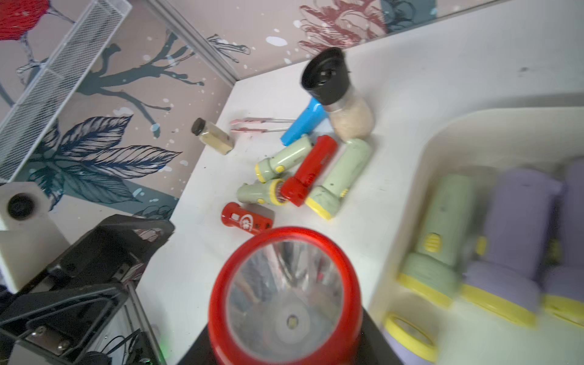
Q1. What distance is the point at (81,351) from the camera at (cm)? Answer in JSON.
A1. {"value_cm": 17.1}

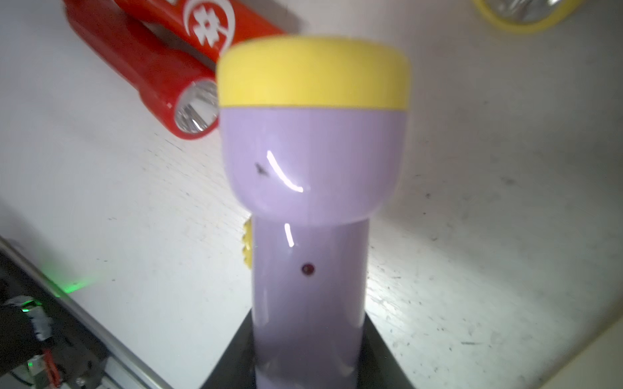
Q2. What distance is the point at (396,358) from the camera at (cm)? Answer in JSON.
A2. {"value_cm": 15.9}

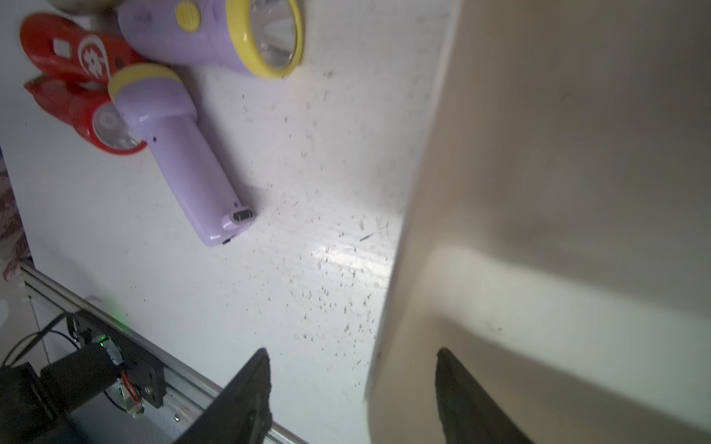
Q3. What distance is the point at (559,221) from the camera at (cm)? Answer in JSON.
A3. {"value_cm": 12.0}

